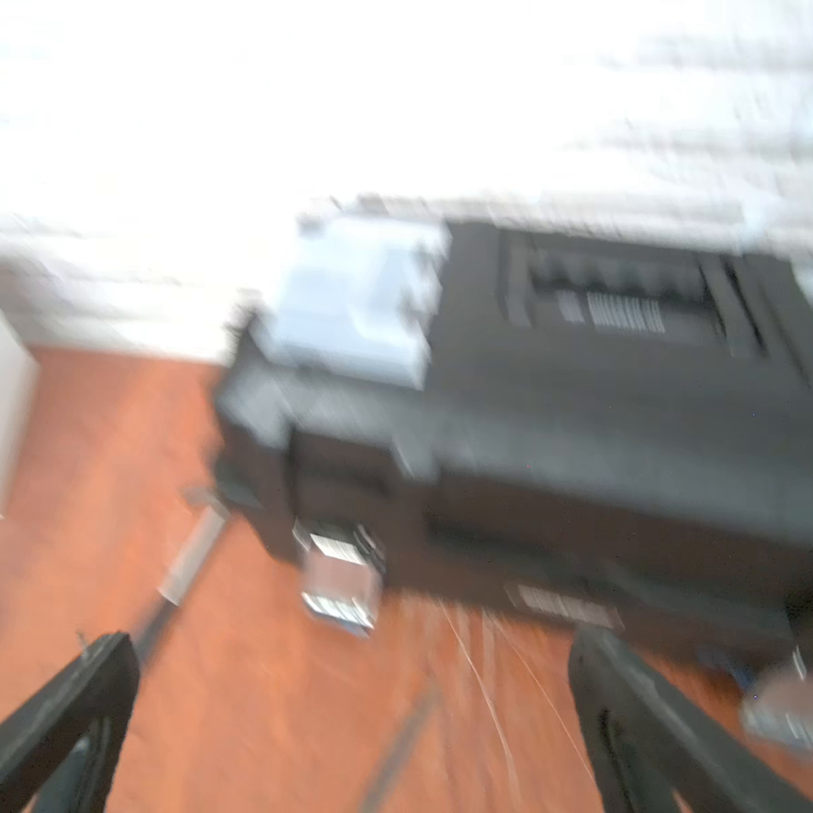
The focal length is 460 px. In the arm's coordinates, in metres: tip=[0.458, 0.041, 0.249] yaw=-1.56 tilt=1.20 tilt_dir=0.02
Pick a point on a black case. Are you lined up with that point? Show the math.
Black case: at (637, 467)
Where the gripper would land if it went straight down: (365, 776)
Offset right in the image ≈ 0.116 m
Offset up in the image ≈ 0.084 m
Image right, in the arm's axes = (cos(yaw), sin(yaw)) = (cos(-1.56), sin(-1.56)) = (0.011, -1.000)
Image up, in the arm's axes = (-sin(yaw), cos(yaw)) = (1.000, 0.011)
Move = offset right × image right + offset up × image up = 0.116 × (0.011, -1.000) + 0.084 × (1.000, 0.011) = (0.085, -0.115) m
Target = tip + move = (0.458, 0.041) + (0.085, -0.115) = (0.543, -0.074) m
Length of the move = √(0.085² + (-0.115)²) = 0.143 m
Lined up (within 0.02 m)? 0.143 ≥ 0.02, so no
